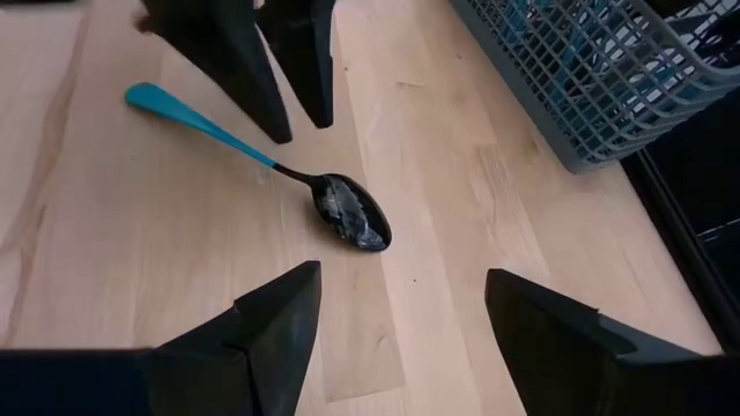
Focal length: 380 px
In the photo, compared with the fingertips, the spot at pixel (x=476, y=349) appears lower.
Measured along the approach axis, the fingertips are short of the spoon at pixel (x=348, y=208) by 13.1 centimeters.
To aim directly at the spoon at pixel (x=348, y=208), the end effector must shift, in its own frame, down.
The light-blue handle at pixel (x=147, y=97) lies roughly 22.2 centimeters from the fingertips.
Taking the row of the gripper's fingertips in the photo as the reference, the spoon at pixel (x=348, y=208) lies above it.
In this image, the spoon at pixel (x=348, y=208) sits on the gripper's left.
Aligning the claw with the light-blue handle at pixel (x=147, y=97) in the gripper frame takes 15.6 centimeters to the left and 3.9 centimeters up.
